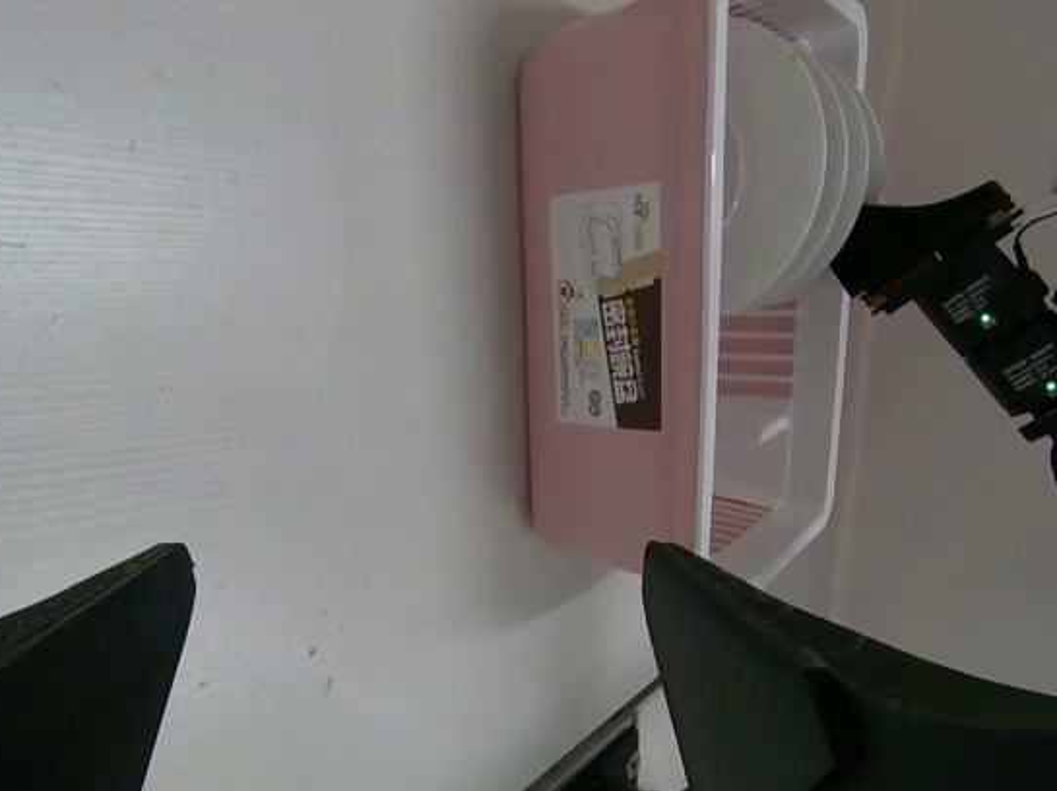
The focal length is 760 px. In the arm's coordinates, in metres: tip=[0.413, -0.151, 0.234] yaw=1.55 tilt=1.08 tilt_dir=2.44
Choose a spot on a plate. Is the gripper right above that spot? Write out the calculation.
Plate: pixel (774, 115)
Going straight down, the gripper lands at: (1, 471)
Gap right in the image ~ 0.353 m
Gap up in the image ~ 0.177 m
Image right, in the arm's axes = (cos(yaw), sin(yaw)) = (cos(1.55), sin(1.55)) = (0.021, 1.000)
Image up, in the arm's axes = (-sin(yaw), cos(yaw)) = (-1.000, 0.021)
Move = gap right * image right + gap up * image up = 0.353 * (0.021, 1.000) + 0.177 * (-1.000, 0.021) = (-0.170, 0.357) m
Goal = tip + move = (0.413, -0.151) + (-0.170, 0.357) = (0.243, 0.206) m
Length of the move = sqrt((-0.170)**2 + 0.357**2) = 0.395 m
Lined up (within 0.02 m)? 0.395 >= 0.02, so no
